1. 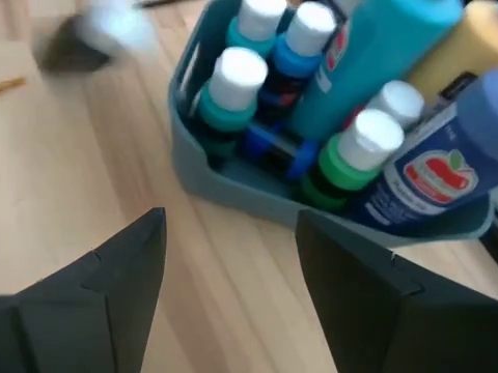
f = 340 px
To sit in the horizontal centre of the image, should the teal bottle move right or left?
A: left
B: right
A
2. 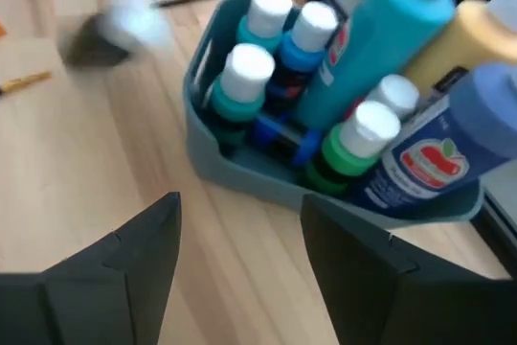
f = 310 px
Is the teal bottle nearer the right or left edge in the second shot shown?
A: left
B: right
B
